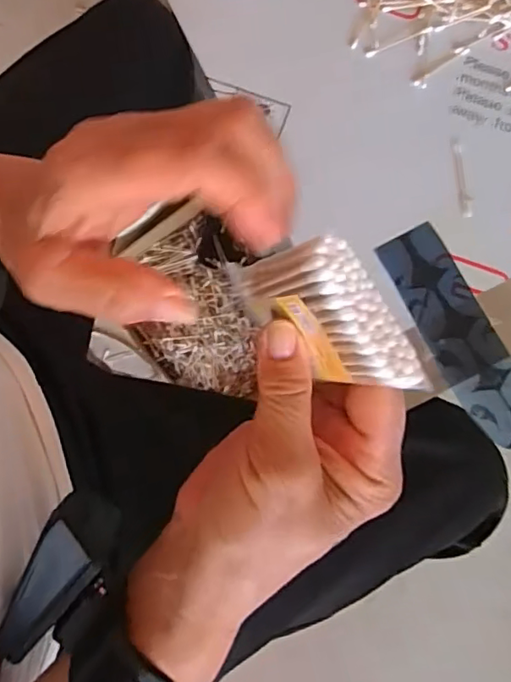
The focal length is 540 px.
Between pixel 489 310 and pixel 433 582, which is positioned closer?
pixel 489 310

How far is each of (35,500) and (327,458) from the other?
0.537 feet

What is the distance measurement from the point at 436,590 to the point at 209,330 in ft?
1.755

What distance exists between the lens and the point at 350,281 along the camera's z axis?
18.3cm

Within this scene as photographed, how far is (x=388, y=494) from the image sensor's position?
0.227 m

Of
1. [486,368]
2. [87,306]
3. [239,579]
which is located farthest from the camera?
[486,368]

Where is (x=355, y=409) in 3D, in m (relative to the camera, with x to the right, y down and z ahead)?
(0.040, 0.025, 0.227)

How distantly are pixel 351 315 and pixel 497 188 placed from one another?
39.0 cm

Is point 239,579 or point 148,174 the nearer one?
point 148,174

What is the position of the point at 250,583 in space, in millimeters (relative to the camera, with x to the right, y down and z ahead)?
(-3, 85, 220)

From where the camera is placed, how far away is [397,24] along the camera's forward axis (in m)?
0.494

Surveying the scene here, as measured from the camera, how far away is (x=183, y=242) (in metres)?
0.900

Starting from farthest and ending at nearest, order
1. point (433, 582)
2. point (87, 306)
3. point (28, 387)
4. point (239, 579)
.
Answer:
point (433, 582)
point (28, 387)
point (239, 579)
point (87, 306)

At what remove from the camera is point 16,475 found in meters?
0.296

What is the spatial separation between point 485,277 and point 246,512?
359mm

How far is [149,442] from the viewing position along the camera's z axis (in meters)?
0.415

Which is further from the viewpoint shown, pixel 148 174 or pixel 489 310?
pixel 489 310

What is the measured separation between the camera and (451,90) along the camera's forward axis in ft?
1.623

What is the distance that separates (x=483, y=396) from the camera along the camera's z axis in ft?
1.547

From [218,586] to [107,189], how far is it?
0.491ft

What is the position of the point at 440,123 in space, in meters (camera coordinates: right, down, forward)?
(0.176, -0.210, 0.493)

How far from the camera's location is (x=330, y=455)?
227 mm
